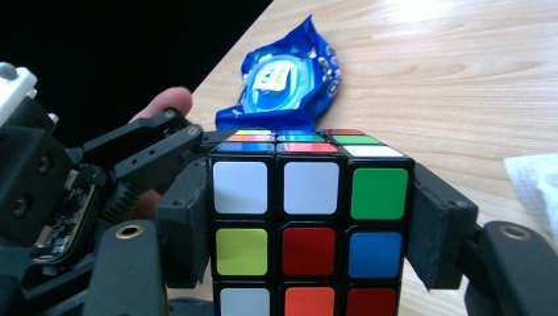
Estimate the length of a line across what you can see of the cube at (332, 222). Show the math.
Real size ≈ 5.6 cm
Endpoints: (211, 222), (408, 222)
Size in the image = 408 - 211 = 197 px
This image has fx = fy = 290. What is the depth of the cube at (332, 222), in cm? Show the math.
Depth = focal length × real size / size in the image = 290 × 5.6 / 197 = 8.2 cm
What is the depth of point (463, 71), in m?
0.250
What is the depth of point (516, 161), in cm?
18.6
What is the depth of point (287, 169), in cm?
7.8
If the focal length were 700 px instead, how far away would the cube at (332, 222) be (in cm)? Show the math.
Depth = focal length × real size / size in the image = 700 × 5.6 / 197 = 19.9 cm
